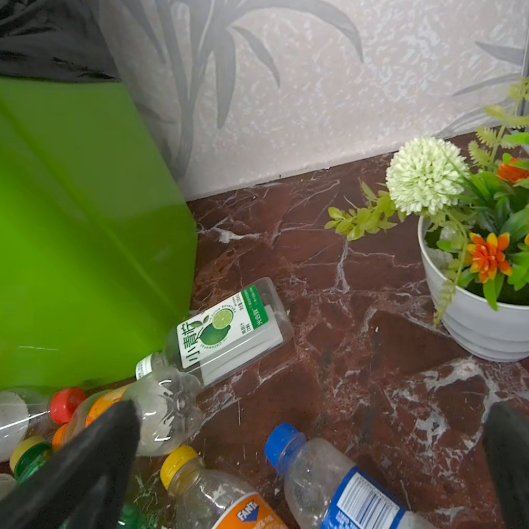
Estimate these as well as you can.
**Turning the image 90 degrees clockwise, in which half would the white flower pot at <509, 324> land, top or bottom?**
bottom

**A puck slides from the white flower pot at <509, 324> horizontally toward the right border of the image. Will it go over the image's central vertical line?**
no

